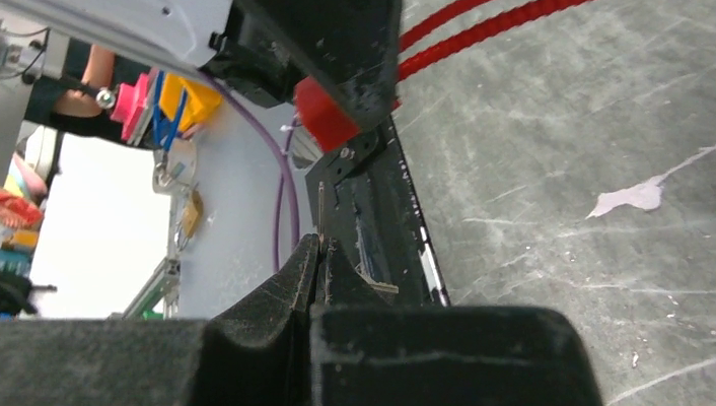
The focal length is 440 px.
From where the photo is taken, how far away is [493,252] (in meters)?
0.279

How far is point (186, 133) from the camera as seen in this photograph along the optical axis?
0.817 meters

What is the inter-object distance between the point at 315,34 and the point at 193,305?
618 millimetres

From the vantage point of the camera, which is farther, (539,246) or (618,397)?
(539,246)

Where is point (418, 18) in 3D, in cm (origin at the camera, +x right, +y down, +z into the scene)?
(5.4, -16.6, 39.2)

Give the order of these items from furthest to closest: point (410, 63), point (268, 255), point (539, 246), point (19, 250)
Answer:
point (19, 250) → point (268, 255) → point (539, 246) → point (410, 63)

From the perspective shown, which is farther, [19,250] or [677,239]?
[19,250]

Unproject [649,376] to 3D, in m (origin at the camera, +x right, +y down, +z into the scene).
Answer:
(0.130, 0.077, 0.202)

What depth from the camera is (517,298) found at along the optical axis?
0.846ft

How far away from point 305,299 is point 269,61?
0.308 metres

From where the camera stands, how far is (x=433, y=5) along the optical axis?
0.379m

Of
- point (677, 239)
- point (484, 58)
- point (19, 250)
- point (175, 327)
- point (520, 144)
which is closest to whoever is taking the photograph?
point (175, 327)

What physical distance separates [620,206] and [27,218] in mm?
2919

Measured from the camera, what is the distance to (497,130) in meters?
0.298

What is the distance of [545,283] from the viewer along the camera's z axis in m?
0.249

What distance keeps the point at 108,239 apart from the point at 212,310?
2349 millimetres

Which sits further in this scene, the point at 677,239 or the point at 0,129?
the point at 0,129

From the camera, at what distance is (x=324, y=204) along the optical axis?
1.419ft

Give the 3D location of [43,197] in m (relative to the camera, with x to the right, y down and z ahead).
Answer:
(-1.868, -0.032, 2.517)

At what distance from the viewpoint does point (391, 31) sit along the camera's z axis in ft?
0.397

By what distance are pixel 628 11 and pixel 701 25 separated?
0.129ft

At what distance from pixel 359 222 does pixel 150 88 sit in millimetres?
1111

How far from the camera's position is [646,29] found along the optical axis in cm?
23.6
